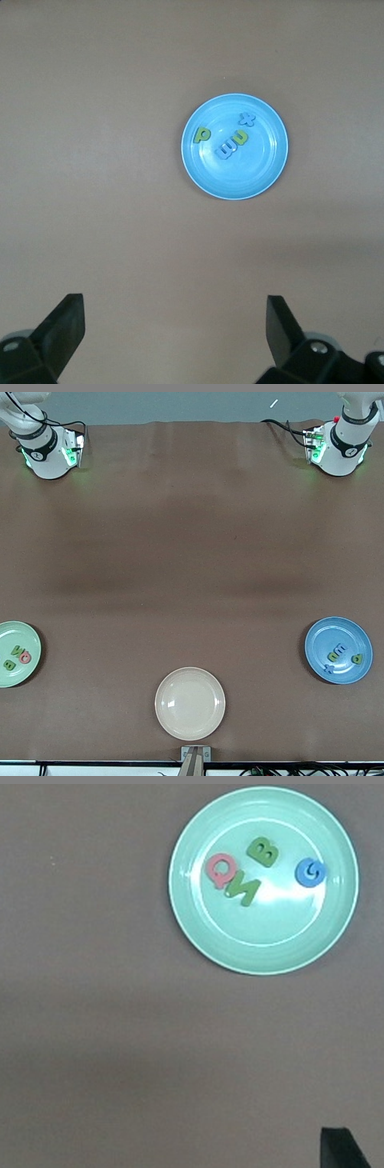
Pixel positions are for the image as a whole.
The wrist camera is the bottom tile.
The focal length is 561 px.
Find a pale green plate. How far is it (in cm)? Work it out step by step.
Pixel: (276, 940)
Opposite edges: (168, 881), (358, 881)
Size in the image = 358 - 168 = 190 px
Actual size ≈ 19.9 cm
Depth = focal length · actual size / size in the image = 561 · 19.9 / 190 = 58.8 cm
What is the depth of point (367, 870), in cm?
60.0
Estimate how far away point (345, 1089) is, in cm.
60.2
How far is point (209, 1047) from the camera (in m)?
0.612
